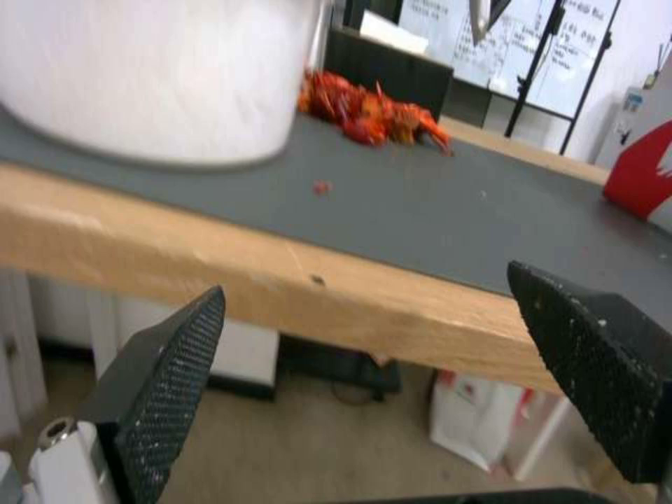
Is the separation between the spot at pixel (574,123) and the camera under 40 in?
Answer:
No
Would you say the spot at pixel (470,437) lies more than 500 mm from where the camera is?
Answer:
Yes
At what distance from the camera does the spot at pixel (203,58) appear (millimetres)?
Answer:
170
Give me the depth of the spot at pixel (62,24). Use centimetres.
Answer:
15.2
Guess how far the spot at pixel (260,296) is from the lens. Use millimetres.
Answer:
151
